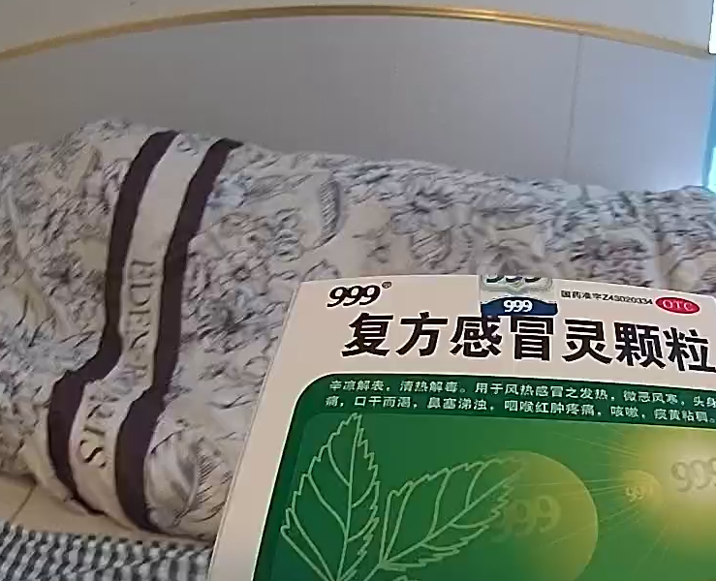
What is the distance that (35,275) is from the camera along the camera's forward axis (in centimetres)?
77.8

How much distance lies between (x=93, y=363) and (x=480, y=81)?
92.0cm

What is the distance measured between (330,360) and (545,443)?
4.2 centimetres

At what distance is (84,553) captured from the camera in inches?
20.20

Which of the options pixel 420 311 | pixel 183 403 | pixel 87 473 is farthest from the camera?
pixel 183 403

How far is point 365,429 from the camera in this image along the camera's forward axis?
0.315 feet

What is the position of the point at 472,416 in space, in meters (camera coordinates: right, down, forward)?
(0.018, 0.020, 0.094)

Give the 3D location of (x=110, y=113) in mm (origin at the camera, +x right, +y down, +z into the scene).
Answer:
(-581, -417, 1259)

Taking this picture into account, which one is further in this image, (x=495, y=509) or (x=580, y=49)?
(x=580, y=49)

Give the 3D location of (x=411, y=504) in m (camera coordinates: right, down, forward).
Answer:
(0.007, 0.032, 0.085)

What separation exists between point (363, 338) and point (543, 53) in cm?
123.3

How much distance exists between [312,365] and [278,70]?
1222 mm

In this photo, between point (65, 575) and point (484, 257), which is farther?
point (484, 257)

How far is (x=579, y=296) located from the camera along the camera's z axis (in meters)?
0.110

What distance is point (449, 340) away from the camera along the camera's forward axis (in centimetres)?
10.6

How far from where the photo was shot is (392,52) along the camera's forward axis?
1.192 meters

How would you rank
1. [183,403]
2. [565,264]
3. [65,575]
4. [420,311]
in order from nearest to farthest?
[420,311], [65,575], [183,403], [565,264]

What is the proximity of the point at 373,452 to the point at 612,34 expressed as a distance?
51.60 inches

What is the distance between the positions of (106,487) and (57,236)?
418mm

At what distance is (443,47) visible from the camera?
1180 millimetres

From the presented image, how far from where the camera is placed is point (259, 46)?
3.953ft

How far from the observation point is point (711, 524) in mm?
73

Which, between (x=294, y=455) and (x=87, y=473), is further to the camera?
(x=87, y=473)
